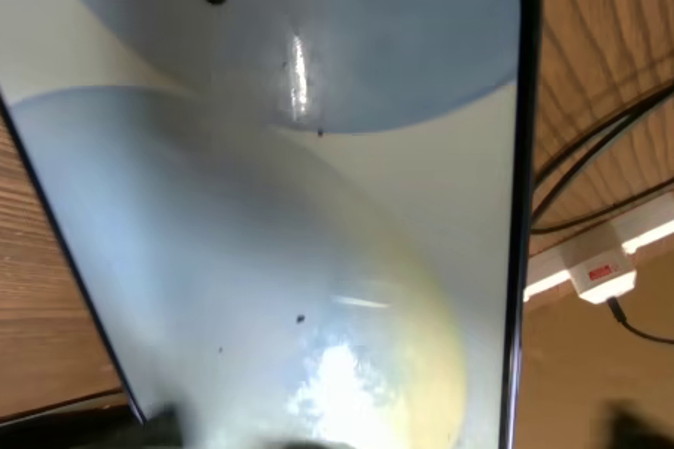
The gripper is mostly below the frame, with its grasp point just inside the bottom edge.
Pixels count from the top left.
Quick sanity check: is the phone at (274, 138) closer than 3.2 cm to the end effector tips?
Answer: No.
